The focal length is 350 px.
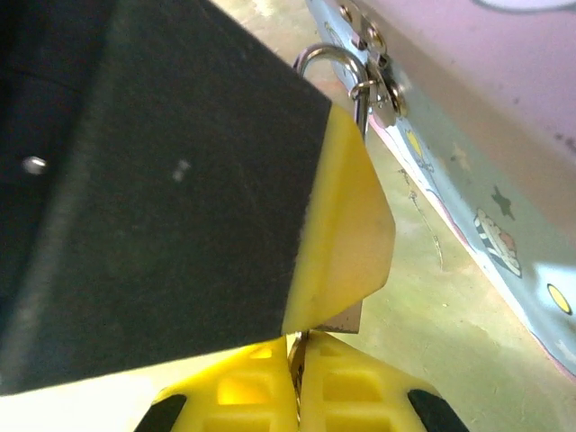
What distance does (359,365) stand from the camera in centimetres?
7.3

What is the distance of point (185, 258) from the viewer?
46 millimetres

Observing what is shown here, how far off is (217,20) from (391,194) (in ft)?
0.325

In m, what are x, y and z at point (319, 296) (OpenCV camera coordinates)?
(0.005, 0.013, 0.056)

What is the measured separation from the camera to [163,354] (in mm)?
45

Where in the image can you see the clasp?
[382, 85]

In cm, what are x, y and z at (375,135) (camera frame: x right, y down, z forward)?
(3.6, -3.5, 15.0)

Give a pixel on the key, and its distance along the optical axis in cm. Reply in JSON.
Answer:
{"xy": [298, 358], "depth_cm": 7.7}

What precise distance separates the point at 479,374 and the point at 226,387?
6.7 cm

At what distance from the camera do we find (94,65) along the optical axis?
0.041 meters

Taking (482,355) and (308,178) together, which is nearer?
(308,178)

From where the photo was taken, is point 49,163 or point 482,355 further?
point 482,355

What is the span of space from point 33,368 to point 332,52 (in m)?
0.097

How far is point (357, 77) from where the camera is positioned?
3.92 inches

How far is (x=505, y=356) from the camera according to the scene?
9.1cm

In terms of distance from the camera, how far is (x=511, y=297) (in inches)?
3.69

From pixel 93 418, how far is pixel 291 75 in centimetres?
15.3

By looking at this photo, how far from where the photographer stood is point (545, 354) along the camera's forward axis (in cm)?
8.8

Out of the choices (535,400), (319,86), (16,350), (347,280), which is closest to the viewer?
(16,350)
